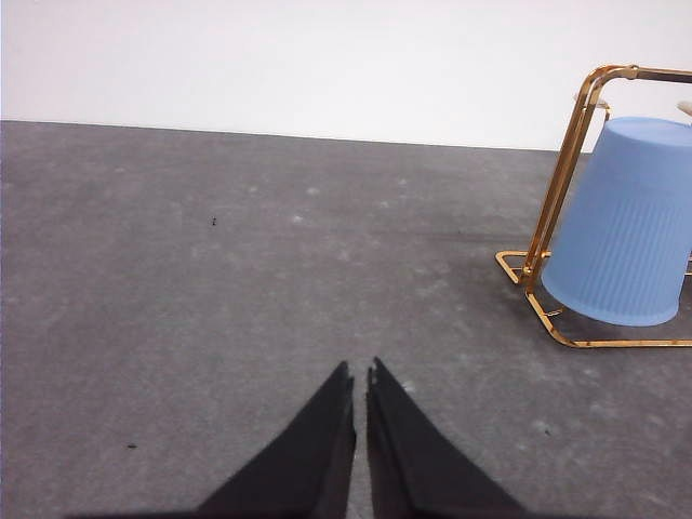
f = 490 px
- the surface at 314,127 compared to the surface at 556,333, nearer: the surface at 556,333
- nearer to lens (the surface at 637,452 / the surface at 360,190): the surface at 637,452
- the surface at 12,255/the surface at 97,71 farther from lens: the surface at 97,71
